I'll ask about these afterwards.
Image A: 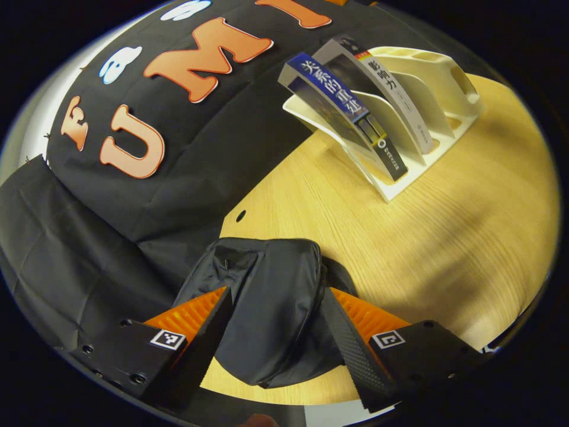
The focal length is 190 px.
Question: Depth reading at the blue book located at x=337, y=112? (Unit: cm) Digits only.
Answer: 21.7

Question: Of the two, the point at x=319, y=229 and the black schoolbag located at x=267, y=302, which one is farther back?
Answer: point at x=319, y=229

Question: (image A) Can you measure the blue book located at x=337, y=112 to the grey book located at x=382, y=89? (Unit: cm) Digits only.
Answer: 8.0

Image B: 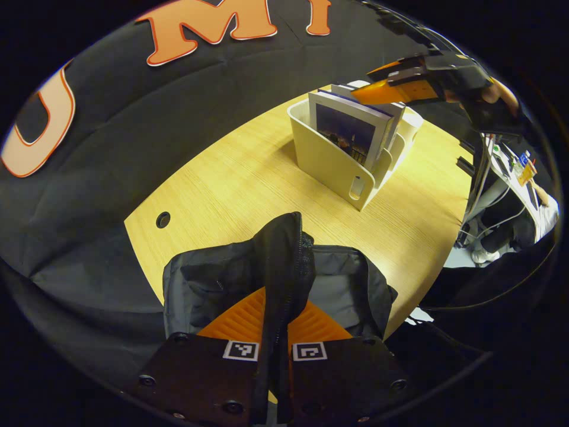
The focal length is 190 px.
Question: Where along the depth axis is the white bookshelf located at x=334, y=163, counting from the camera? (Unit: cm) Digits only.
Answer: 36.6

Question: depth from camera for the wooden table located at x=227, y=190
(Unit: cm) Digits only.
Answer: 49.4

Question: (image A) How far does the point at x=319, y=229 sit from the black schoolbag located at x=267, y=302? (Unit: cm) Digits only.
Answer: 16.7

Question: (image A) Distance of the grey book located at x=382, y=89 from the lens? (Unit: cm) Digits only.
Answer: 17.5

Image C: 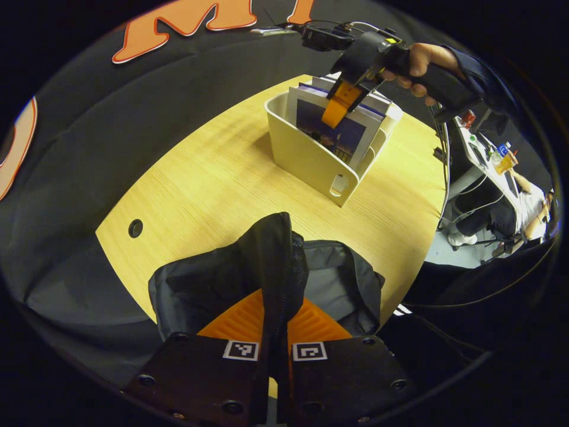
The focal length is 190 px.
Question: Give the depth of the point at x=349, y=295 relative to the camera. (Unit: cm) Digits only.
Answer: 32.6

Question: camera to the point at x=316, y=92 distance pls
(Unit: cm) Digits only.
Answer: 25.5

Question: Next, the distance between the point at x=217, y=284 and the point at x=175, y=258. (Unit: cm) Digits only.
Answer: 13.9

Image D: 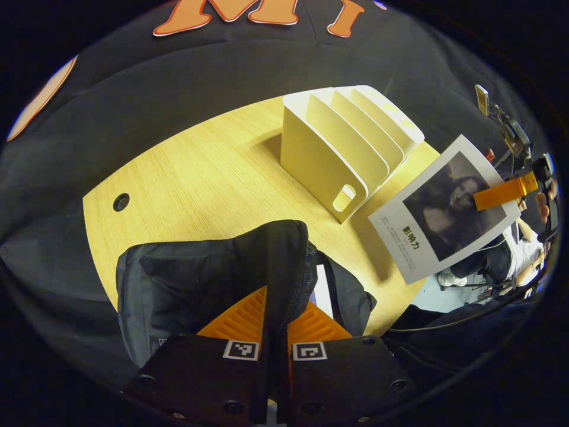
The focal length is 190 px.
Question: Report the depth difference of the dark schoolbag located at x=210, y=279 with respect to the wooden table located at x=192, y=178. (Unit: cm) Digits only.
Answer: -12.3

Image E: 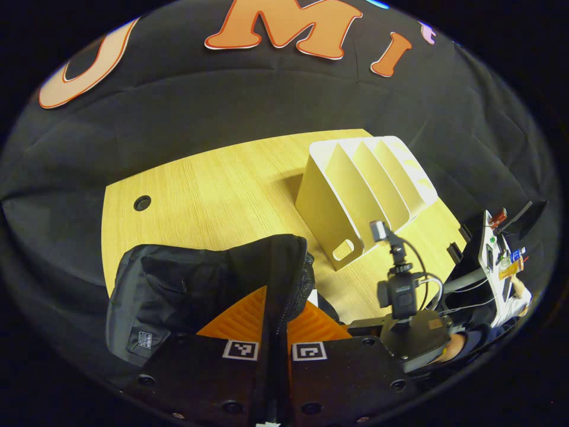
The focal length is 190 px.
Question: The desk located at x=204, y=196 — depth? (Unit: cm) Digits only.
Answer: 46.1

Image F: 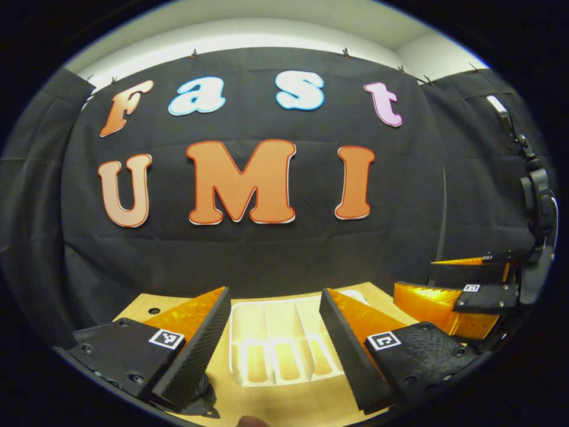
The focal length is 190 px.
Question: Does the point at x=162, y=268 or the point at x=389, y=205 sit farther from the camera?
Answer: point at x=389, y=205

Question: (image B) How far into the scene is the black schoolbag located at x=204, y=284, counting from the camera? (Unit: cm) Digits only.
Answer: 32.8

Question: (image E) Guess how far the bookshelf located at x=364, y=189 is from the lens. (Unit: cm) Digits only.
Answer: 36.3

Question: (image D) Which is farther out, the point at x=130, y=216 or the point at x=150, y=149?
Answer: point at x=150, y=149

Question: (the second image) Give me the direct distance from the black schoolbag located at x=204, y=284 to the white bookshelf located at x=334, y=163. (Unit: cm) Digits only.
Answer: 38.2

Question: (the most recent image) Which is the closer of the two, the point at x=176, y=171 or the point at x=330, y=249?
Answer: point at x=176, y=171

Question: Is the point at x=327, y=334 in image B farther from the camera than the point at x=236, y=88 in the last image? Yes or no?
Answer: No

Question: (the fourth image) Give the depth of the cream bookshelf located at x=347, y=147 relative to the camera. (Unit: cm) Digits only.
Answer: 35.3

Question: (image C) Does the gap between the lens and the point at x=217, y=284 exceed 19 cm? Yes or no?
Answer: Yes

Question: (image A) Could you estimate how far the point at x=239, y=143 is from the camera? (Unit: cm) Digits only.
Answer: 62.9

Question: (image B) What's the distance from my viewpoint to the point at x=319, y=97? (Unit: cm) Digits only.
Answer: 29.0

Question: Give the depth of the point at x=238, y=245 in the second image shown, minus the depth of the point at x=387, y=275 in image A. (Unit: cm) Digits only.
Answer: 20.9

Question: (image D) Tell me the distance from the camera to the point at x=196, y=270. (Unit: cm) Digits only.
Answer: 28.0

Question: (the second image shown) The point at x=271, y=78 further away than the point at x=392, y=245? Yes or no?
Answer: Yes

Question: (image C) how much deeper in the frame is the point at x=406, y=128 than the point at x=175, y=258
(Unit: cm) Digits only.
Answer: 19.4

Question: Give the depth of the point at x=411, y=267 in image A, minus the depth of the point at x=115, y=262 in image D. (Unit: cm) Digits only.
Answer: -11.0

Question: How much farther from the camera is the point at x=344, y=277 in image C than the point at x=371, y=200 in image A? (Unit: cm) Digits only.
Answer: 6.0

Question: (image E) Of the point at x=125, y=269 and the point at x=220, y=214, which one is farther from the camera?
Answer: point at x=220, y=214

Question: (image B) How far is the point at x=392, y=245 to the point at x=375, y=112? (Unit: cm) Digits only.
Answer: 31.6

